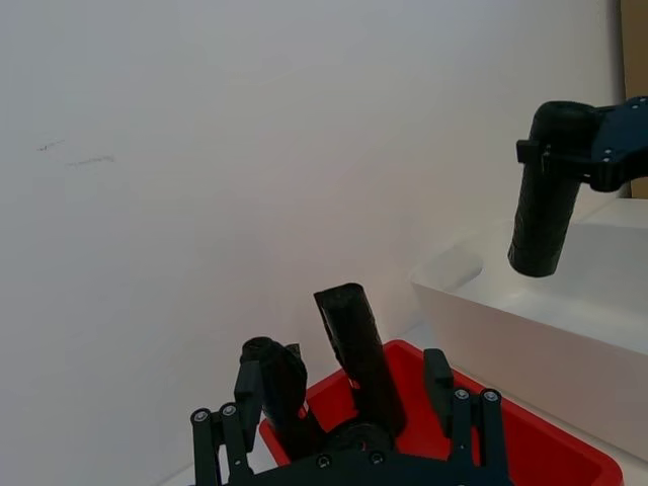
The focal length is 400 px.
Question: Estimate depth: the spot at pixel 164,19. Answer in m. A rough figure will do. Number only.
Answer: 0.40

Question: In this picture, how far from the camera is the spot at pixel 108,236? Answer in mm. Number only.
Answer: 396

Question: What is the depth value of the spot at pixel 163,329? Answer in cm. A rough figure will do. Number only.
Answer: 43

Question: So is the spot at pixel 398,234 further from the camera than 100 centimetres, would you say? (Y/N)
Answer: N

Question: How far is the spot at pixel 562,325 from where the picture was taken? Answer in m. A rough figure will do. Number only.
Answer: 0.49

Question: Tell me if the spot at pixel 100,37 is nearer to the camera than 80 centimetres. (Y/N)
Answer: Y

